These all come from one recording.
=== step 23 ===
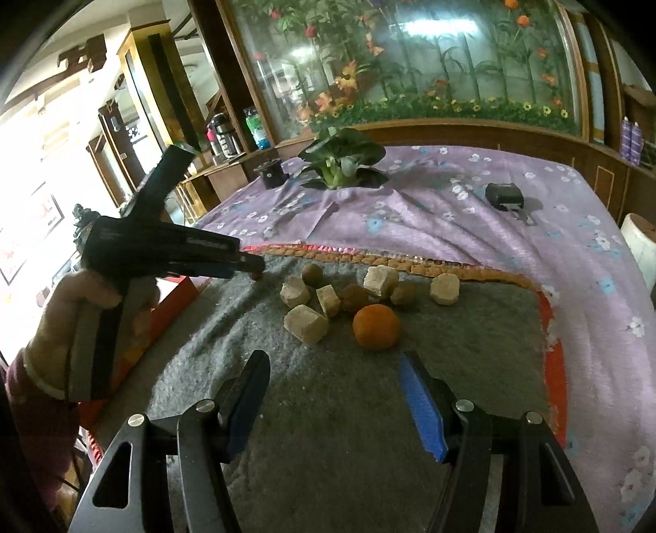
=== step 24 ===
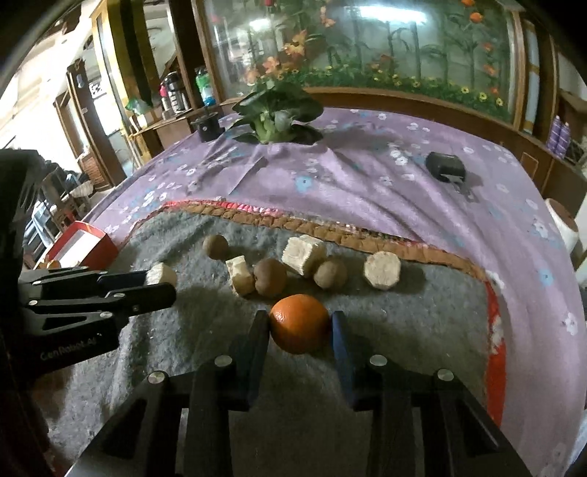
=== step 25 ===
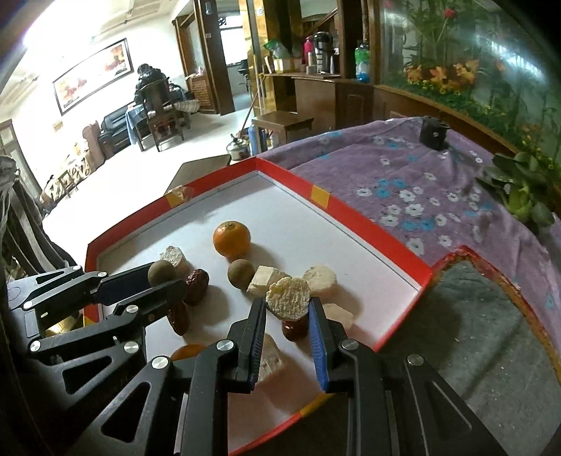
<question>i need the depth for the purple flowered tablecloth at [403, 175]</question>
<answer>~276 millimeters.</answer>
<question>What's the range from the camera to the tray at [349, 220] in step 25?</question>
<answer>~198 millimeters.</answer>
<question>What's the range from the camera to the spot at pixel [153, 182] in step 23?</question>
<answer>~141 millimeters.</answer>
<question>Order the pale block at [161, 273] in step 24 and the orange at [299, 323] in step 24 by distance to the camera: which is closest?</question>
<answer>The orange.</answer>
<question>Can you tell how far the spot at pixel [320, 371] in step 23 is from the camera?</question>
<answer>~186 millimeters.</answer>
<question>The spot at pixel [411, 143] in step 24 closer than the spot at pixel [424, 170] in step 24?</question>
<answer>No.</answer>
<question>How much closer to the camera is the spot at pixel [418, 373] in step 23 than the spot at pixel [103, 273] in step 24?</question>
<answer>33 millimeters.</answer>
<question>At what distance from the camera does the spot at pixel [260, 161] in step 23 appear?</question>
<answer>~1437 millimeters.</answer>
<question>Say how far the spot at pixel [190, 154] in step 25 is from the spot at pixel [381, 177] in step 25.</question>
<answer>~2398 millimeters.</answer>
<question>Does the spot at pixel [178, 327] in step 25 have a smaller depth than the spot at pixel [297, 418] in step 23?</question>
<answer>Yes.</answer>
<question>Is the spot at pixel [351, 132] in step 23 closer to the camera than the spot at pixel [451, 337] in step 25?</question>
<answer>No.</answer>
